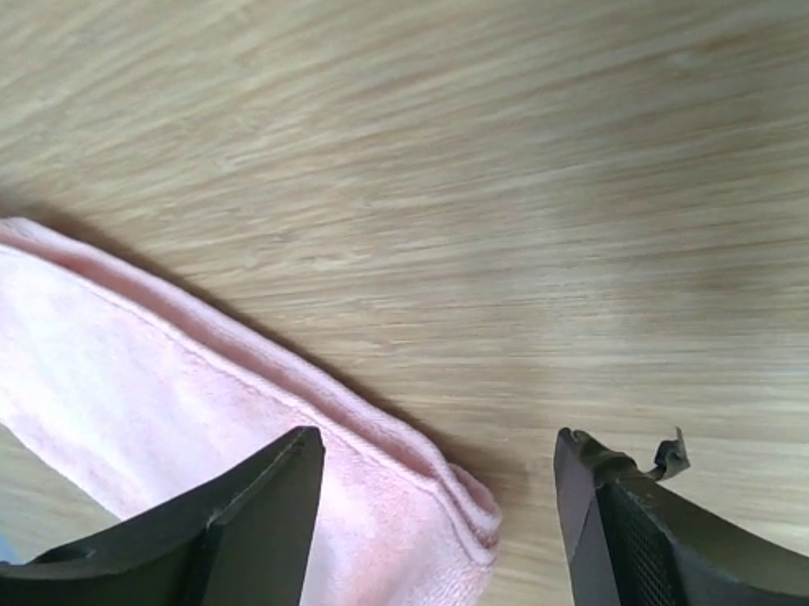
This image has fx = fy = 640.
Moving forward 20 cm along where it's aimed, does the hand stay short of the towel located at (135, 388)?
nope
Determine whether the towel located at (135, 388) is positioned to the right of the gripper in the frame.
nope
